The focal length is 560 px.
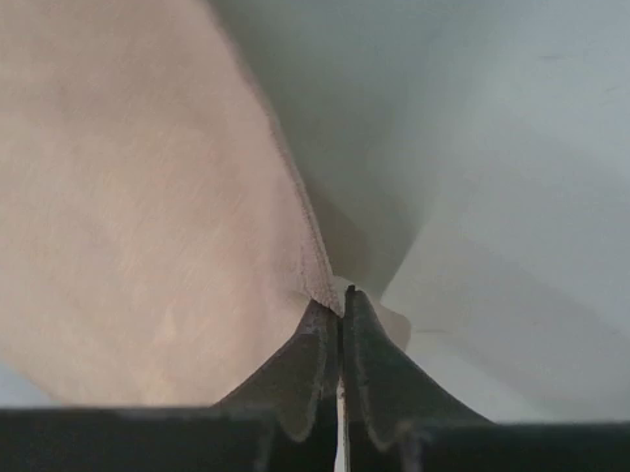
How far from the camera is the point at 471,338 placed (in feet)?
0.689

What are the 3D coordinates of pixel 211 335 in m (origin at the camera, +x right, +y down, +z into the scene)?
(-0.050, 0.048, 0.276)

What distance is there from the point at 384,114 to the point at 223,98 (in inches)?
2.03

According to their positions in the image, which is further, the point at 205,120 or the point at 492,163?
the point at 205,120

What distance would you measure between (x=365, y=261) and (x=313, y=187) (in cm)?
3.5

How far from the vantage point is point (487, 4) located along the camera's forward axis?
5.08 inches

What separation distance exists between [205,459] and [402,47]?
133 millimetres

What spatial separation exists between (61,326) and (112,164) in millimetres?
193

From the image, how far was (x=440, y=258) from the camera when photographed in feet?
0.623

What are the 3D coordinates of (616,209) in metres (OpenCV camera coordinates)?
(0.082, -0.007, 0.148)

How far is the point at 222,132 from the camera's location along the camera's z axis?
18.7 centimetres

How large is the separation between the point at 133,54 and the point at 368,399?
0.147m

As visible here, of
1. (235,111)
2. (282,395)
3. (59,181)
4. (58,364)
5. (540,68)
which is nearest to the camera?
(282,395)

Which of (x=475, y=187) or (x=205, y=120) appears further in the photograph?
(x=205, y=120)

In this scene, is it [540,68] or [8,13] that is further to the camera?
[8,13]

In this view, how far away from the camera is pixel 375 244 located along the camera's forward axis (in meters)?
0.199

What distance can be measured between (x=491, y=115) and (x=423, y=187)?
0.110 feet

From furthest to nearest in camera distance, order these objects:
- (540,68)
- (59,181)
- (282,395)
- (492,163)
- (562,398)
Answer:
(59,181) → (562,398) → (492,163) → (540,68) → (282,395)

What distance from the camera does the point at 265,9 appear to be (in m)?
0.157

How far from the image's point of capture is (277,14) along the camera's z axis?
156 mm

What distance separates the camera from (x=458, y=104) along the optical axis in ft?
0.489

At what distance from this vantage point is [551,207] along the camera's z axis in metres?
0.157

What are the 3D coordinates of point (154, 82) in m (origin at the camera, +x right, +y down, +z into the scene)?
(-0.052, -0.050, 0.186)
